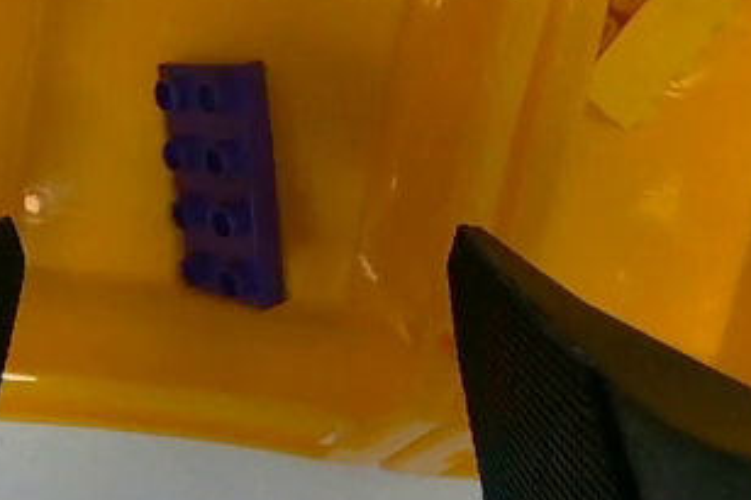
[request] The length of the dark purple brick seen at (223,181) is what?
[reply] 62 mm.
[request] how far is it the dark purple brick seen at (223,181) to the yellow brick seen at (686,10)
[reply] 124 mm.
